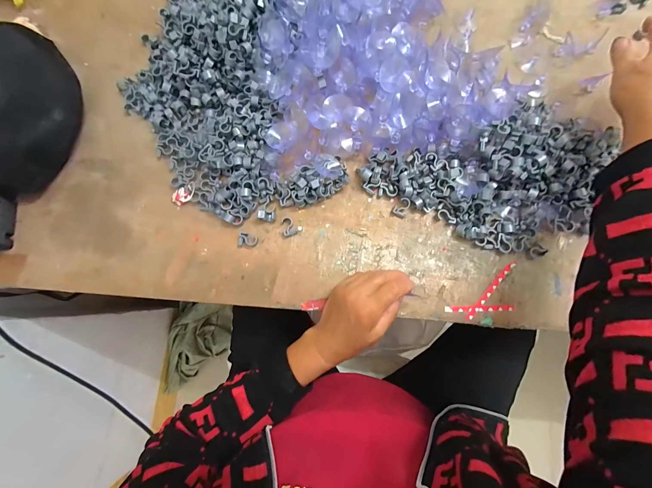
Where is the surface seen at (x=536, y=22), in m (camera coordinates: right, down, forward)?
(0.332, -0.349, 0.446)

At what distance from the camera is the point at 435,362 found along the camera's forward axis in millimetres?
556

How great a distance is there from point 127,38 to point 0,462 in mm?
767

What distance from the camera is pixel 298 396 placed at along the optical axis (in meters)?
0.357

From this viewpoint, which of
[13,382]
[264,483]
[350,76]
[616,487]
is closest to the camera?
[616,487]

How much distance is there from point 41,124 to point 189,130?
0.599 ft

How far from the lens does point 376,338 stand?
321 millimetres

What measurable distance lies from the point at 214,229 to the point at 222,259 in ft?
0.146

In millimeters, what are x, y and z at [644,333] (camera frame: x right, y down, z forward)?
(219, 61, 194)

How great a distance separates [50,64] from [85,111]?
64 mm

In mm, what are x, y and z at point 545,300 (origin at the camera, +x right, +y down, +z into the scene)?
(278, 71, 357)

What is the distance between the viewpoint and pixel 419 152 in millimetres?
388

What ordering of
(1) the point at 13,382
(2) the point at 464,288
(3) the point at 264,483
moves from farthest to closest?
(1) the point at 13,382
(2) the point at 464,288
(3) the point at 264,483

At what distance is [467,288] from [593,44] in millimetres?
433

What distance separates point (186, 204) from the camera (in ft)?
1.297

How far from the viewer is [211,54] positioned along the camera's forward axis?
401 millimetres

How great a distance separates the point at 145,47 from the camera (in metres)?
0.454

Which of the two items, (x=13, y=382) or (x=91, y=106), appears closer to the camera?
(x=91, y=106)

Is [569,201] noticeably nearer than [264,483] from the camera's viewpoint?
No

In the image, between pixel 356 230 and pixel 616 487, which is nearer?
pixel 616 487

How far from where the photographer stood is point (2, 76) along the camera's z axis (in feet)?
1.200

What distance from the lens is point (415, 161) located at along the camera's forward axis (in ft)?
1.279

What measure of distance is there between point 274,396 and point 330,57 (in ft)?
1.462
